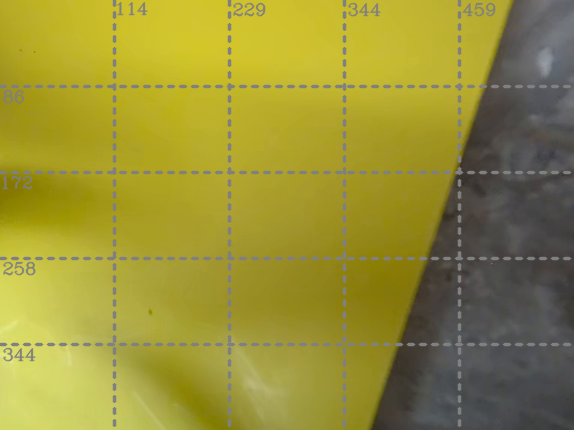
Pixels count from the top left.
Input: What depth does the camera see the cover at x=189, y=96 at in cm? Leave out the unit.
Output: 10.5
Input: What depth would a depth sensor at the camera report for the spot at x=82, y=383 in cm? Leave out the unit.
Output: 11.5
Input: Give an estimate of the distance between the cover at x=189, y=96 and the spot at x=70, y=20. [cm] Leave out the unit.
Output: 3.7
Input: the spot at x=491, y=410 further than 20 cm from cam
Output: Nope.
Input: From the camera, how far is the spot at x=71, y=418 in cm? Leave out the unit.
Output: 11.7
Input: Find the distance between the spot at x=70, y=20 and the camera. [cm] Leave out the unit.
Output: 11.0
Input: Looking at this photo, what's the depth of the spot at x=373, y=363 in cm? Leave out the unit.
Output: 10.4
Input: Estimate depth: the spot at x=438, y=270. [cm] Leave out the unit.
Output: 10.2
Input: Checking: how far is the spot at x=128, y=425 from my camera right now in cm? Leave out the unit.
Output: 11.4
